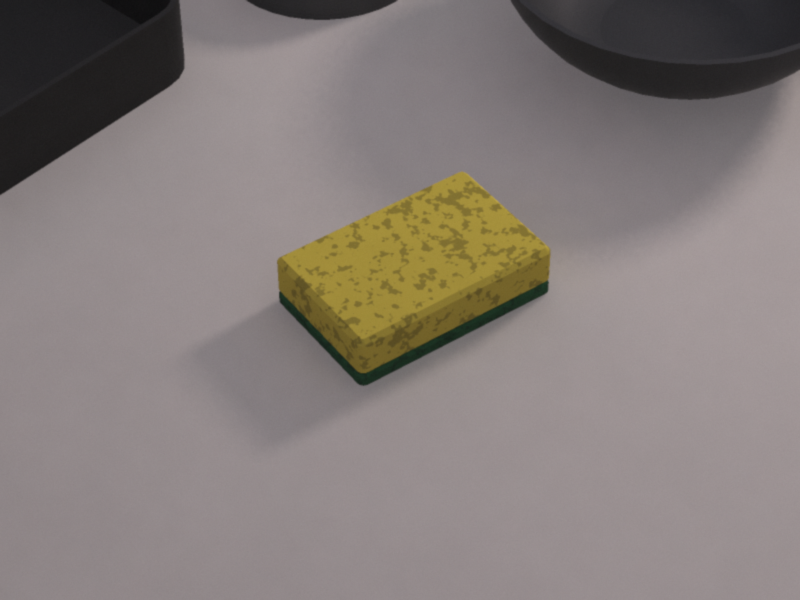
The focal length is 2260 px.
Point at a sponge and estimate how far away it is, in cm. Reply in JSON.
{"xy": [413, 277], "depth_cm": 87.1}
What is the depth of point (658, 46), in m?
1.006
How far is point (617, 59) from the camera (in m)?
0.931
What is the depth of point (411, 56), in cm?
100.9
